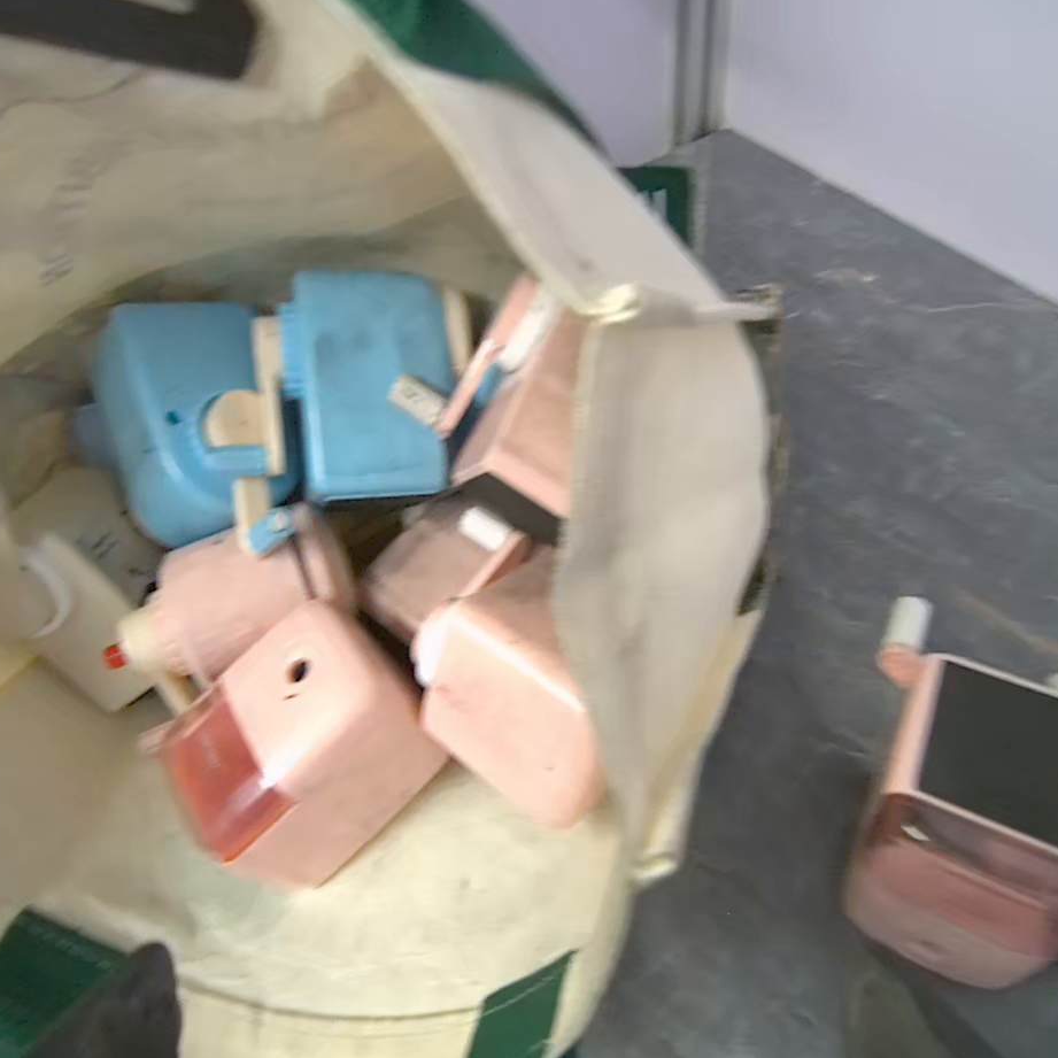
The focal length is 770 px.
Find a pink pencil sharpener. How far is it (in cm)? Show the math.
Pixel: (982, 864)
Edge pixels: (945, 975), (1041, 686)
Size in the image = √((1041 − 945)² + (975 − 686)²) = 305 px
Actual size ≈ 9.0 cm
Distance = focal length × actual size ÷ size in the image = 770 × 9.0 ÷ 305 = 22.7 cm
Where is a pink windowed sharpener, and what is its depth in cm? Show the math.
Pixel: (301, 754)
Edge pixels: (221, 673), (374, 835)
Size in the image = √((374 − 221)² + (835 − 673)²) = 223 px
Actual size ≈ 7.6 cm
Distance = focal length × actual size ÷ size in the image = 770 × 7.6 ÷ 223 = 26.2 cm
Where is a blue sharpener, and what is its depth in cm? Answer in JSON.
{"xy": [170, 347], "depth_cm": 28.6}
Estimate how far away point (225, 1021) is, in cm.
24.2
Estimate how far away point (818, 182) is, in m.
0.544
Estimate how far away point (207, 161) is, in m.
0.219
